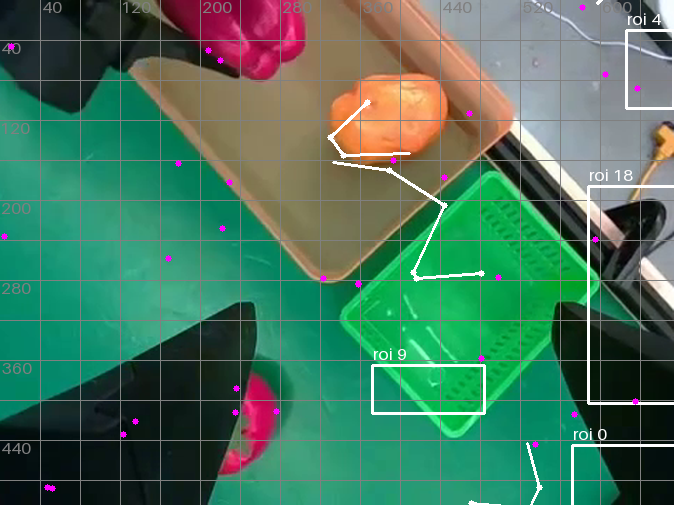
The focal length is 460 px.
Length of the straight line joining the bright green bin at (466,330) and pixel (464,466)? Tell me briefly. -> roughly 10.3 centimeters
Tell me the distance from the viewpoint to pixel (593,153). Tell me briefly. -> Somewhere near 124.8 centimeters.
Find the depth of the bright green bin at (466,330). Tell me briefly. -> The depth is 35.3 centimeters.
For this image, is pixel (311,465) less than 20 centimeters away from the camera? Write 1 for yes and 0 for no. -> 0
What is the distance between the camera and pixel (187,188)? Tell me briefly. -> Roughly 36.7 centimeters.
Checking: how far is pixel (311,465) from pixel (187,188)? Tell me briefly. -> 23.1 centimeters
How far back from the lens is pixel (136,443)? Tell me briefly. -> It's about 6.4 centimeters away.
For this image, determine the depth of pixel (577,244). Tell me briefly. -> It's 35.6 centimeters away.
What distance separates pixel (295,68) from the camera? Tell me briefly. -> 38.0 centimeters.
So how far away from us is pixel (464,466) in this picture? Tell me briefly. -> That's 34.3 centimeters.
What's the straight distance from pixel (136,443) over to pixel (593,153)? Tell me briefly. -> About 144.1 centimeters.
